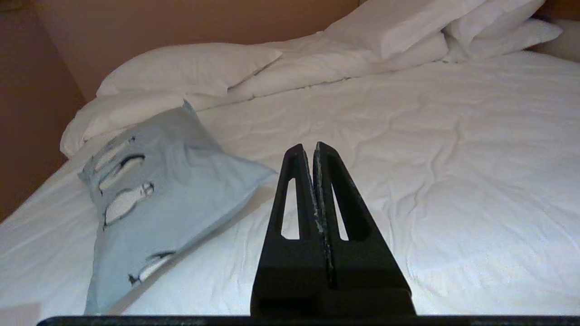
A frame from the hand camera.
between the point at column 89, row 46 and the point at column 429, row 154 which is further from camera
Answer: point at column 89, row 46
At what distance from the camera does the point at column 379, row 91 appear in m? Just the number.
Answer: 1.13
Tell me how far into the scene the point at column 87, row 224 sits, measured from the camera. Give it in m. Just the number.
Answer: 0.70
